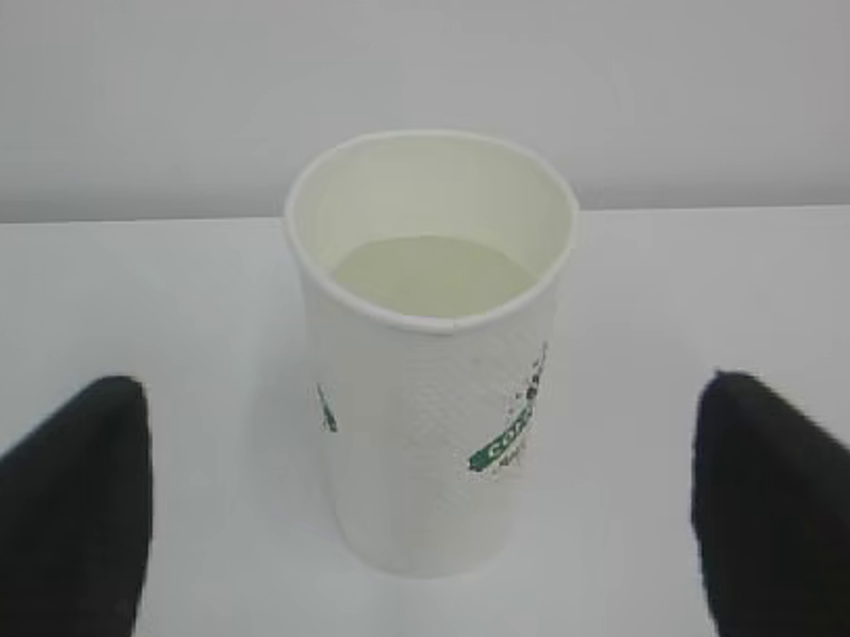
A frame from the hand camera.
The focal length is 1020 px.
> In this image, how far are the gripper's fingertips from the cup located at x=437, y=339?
Approximately 0.118 m.
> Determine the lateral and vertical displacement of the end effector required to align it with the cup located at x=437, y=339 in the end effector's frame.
0.005 m to the right and 0.047 m down.
